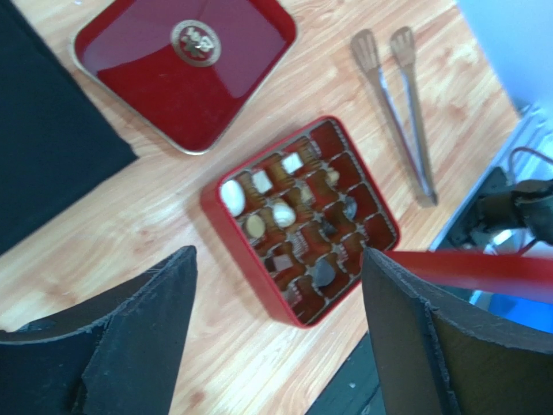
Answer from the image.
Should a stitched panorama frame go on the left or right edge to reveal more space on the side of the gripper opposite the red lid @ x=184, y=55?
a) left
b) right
b) right
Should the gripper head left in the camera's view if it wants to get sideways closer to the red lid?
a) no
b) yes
b) yes
